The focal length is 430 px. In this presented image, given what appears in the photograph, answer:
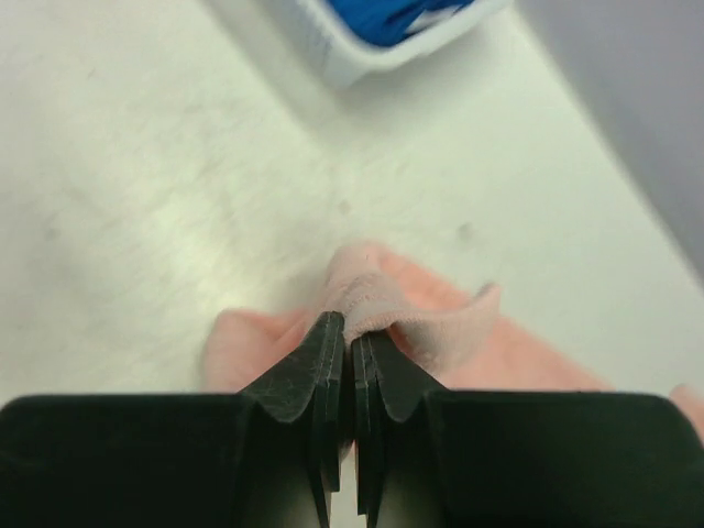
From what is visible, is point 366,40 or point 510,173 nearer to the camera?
point 366,40

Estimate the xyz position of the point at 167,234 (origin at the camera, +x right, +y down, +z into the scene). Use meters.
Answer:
(-0.145, -0.022, 0.343)

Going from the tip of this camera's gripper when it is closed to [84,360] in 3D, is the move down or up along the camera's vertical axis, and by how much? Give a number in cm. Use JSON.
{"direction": "down", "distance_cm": 5.1}

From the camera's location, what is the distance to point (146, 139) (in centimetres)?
35.3

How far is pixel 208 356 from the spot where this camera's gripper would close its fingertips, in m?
0.218

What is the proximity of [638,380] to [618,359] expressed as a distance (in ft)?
0.116

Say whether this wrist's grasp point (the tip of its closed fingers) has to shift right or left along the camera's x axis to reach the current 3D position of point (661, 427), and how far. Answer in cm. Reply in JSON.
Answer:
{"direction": "right", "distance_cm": 2.6}

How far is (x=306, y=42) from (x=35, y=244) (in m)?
0.275

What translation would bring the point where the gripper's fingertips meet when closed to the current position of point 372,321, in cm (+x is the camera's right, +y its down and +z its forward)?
(0.9, -0.2, -2.5)

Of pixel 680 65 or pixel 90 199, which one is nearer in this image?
pixel 90 199

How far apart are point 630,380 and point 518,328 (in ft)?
0.530

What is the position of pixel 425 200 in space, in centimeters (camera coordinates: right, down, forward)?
(7.6, -6.2, 43.4)

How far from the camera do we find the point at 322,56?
1.257 ft

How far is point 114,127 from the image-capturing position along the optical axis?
34.6 cm

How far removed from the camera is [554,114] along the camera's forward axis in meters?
0.529

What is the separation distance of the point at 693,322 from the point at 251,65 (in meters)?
0.599

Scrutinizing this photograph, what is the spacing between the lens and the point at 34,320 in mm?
300

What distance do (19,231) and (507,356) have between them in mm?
430

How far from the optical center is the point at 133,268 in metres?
0.329

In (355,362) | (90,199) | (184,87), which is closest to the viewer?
(355,362)

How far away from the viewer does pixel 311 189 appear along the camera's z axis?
15.53 inches

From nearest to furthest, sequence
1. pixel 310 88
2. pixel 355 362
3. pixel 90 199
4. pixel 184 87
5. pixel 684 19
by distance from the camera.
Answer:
pixel 355 362 → pixel 90 199 → pixel 184 87 → pixel 310 88 → pixel 684 19

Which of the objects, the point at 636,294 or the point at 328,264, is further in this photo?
the point at 636,294

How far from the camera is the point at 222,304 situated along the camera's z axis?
347 millimetres

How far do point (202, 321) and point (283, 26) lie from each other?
284mm

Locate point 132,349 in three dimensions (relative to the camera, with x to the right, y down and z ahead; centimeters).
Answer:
(-16.0, 6.4, 31.8)

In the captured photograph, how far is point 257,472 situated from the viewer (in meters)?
0.039
